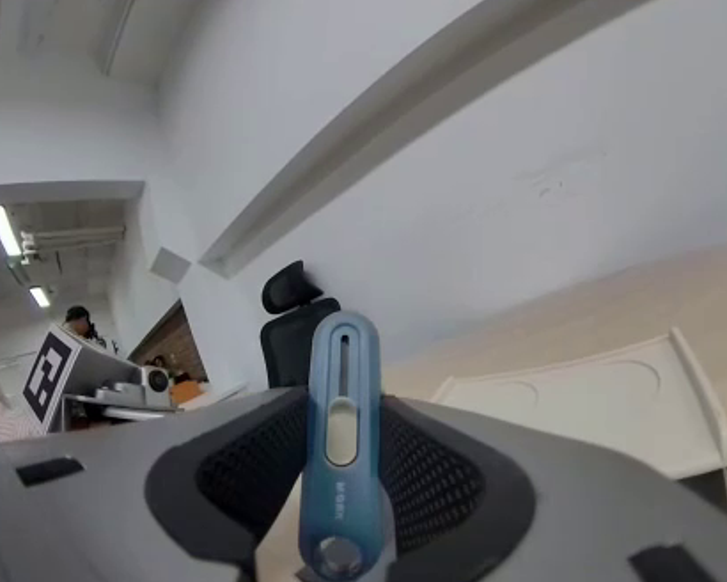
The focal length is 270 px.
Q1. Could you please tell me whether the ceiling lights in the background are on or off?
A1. The ceiling lights are on.

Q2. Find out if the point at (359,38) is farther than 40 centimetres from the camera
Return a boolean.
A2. True

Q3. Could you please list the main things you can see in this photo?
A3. There is a utility knife held in gripper fingers, a black chair, a white tray-like object, a black-and-white marker and a person in the background.

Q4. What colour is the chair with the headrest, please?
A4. Black

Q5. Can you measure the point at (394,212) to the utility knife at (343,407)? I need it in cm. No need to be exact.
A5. 80

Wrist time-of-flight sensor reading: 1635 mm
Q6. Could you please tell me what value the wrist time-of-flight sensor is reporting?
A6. 1635 mm

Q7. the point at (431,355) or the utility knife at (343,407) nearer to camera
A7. utility knife at (343,407)

